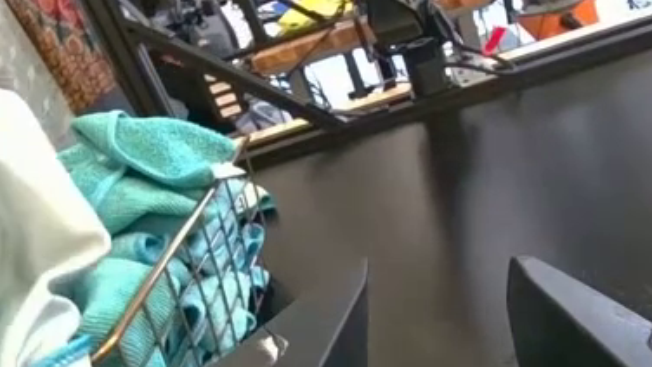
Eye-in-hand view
Operator: Any idea how far the point at (607, 286) is from the point at (52, 40)?
(A) 3742 mm
(B) 2360 mm
Robot: A
Operator: Is distance camera to the point at (566, 37) smaller than 1000 mm?
(A) No
(B) Yes
Robot: B
Operator: What's the distance from my viewpoint to the point at (188, 328)?
(A) 1476 mm
(B) 320 mm
(C) 687 mm
(D) 3170 mm
Robot: B
Operator: What is the distance between the camera and the point at (446, 234)?
(A) 450 mm
(B) 257 mm
Robot: A
Operator: how far away is the point at (120, 334) from the camera in this shot
(A) 242 mm
(B) 502 mm
(C) 1041 mm
Robot: A
